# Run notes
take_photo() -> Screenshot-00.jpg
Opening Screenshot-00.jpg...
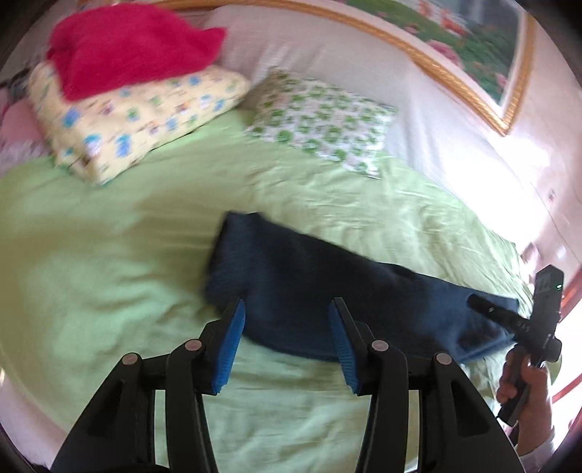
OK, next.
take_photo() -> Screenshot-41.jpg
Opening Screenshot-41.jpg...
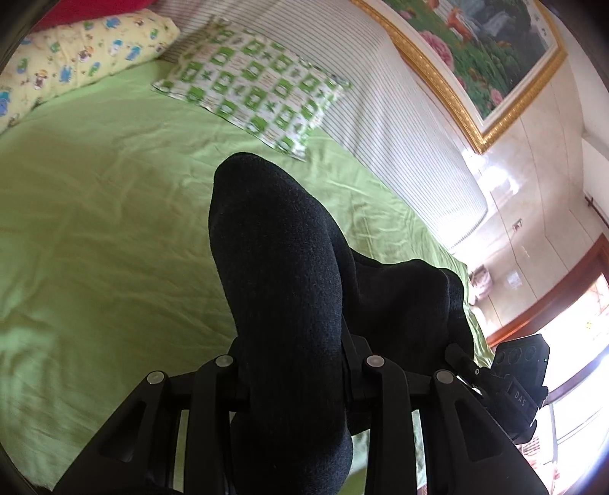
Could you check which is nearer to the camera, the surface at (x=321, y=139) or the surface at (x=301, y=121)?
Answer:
the surface at (x=301, y=121)
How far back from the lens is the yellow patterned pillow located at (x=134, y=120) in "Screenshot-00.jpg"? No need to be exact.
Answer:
239 mm
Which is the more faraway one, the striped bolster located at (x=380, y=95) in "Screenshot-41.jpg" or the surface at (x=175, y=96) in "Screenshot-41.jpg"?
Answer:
the striped bolster located at (x=380, y=95) in "Screenshot-41.jpg"
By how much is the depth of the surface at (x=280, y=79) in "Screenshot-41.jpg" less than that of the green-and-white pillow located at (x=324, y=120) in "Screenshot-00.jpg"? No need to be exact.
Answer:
103 mm
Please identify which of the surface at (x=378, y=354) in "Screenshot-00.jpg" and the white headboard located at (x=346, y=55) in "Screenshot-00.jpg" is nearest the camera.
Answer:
the surface at (x=378, y=354) in "Screenshot-00.jpg"
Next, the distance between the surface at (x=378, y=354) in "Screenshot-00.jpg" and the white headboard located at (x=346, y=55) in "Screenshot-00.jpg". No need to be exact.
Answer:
643 mm
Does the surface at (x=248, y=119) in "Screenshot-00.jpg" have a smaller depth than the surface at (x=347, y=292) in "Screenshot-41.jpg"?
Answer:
no
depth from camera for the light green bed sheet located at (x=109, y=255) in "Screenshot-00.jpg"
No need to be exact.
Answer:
174 mm
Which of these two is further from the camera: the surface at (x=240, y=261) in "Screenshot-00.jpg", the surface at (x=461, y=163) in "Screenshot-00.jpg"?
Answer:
the surface at (x=461, y=163) in "Screenshot-00.jpg"
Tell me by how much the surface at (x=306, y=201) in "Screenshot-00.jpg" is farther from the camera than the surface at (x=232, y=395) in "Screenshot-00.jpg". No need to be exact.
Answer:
230 mm
